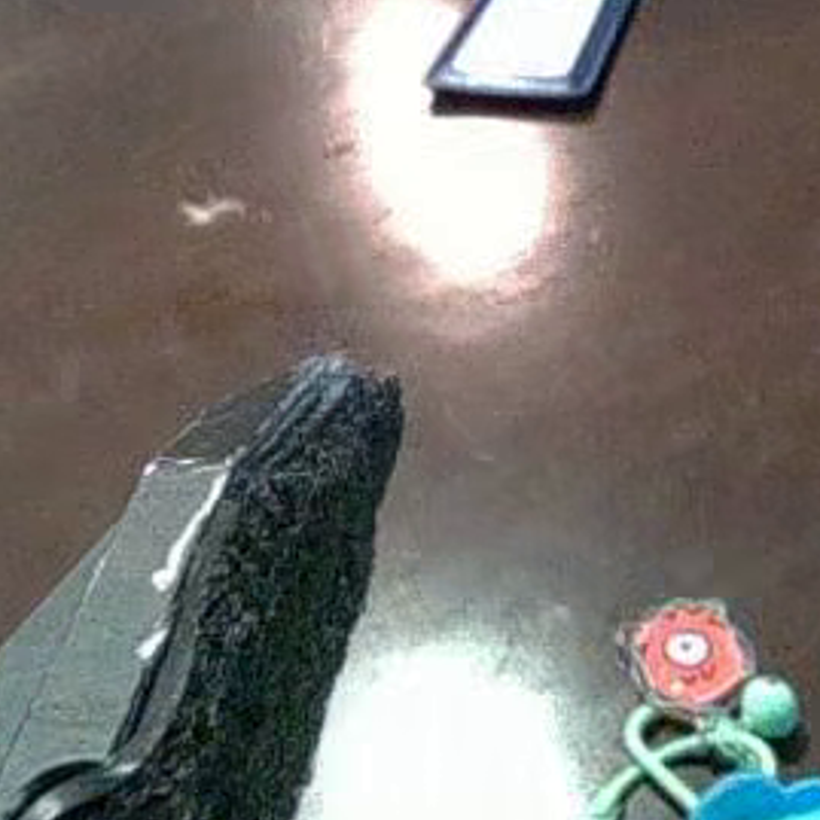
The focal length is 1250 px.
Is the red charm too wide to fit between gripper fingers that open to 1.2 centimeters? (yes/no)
Yes

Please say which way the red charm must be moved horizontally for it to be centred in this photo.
Left

